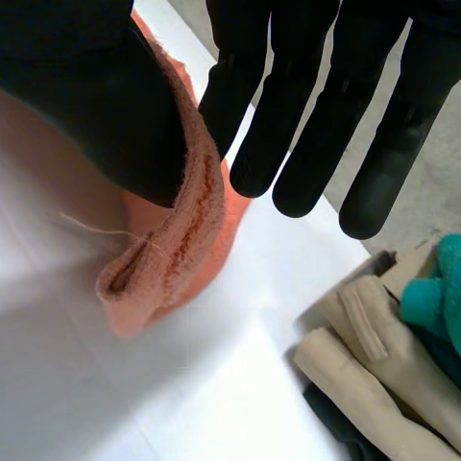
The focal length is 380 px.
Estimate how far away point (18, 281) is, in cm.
17.6
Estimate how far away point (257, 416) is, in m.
0.231
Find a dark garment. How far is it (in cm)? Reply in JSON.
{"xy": [345, 432], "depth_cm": 26.3}
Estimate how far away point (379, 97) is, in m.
0.605
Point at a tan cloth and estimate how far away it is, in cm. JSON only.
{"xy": [324, 359], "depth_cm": 26.9}
